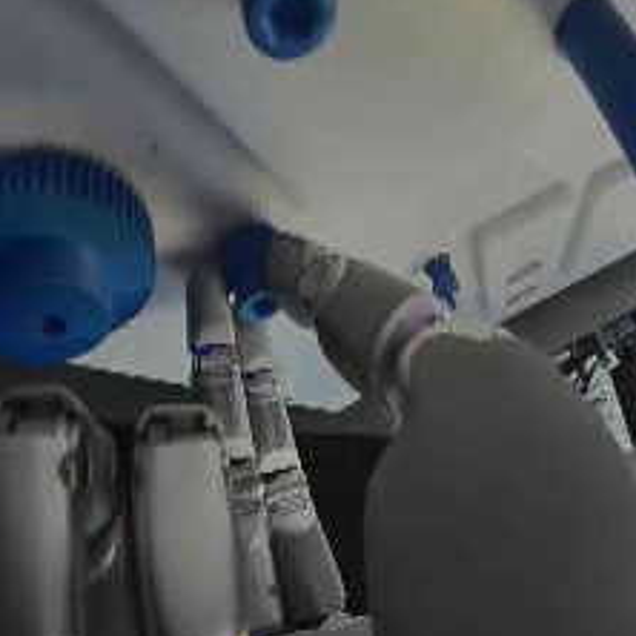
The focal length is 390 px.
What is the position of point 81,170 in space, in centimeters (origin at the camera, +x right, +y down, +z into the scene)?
(-5.5, -2.9, 8.1)

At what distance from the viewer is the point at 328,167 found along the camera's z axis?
0.363ft

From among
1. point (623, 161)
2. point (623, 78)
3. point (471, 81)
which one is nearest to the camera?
point (623, 78)

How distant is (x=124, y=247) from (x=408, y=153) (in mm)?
82

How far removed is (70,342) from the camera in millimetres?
97

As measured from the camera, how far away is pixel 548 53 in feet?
0.272

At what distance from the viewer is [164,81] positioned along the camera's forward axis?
7.6 cm

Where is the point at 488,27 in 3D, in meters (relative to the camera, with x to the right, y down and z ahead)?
(0.037, -0.055, 0.076)

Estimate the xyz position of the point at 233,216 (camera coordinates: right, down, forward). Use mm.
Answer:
(-26, -25, 119)

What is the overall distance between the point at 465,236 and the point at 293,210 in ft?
0.307

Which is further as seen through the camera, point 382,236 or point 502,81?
point 382,236

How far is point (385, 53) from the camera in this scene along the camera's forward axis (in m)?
0.079

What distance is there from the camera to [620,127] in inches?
2.63

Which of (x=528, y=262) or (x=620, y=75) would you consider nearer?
(x=620, y=75)

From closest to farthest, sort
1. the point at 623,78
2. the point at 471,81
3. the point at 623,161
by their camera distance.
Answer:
the point at 623,78 < the point at 471,81 < the point at 623,161

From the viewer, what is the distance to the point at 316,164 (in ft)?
0.356

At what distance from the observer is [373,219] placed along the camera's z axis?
0.466 ft

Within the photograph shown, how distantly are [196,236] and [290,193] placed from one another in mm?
31

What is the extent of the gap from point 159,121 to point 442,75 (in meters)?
0.067

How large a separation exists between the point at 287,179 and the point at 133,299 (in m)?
0.053

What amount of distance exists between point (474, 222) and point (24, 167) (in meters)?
0.166

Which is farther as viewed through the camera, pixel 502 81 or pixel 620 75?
pixel 502 81

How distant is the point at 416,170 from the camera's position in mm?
122
